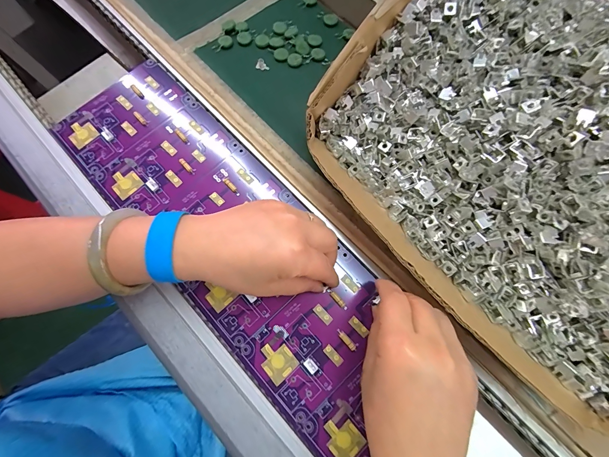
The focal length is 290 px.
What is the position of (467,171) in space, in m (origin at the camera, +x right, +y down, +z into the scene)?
(0.142, -0.051, 0.261)

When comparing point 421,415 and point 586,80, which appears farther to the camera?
point 586,80

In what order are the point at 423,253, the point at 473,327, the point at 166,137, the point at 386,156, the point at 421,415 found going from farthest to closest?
1. the point at 166,137
2. the point at 386,156
3. the point at 423,253
4. the point at 473,327
5. the point at 421,415

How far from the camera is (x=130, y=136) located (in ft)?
1.051

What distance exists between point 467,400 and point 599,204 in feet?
0.573

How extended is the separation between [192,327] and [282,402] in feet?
0.342

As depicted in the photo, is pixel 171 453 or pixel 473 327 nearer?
pixel 473 327

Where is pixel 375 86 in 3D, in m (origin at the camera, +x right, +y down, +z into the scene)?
(0.067, -0.136, 0.278)

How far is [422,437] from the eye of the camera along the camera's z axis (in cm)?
18.0

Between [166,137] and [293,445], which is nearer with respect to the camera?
[293,445]

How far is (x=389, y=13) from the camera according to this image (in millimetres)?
251

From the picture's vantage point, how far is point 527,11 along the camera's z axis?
24.8 centimetres

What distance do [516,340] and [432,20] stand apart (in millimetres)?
284

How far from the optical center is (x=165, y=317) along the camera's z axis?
26.3 cm

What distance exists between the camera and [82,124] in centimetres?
32.6

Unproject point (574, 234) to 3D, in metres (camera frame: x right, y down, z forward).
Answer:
(0.207, 0.004, 0.234)

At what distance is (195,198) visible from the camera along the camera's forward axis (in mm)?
303

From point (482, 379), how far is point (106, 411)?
0.405 m

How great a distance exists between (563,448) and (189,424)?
383 mm

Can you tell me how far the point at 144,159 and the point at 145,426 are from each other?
30.5 cm

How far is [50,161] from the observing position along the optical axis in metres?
0.297

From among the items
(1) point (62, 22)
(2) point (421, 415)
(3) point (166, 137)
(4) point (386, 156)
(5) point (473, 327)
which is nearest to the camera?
(2) point (421, 415)

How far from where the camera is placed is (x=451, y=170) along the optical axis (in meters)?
0.271
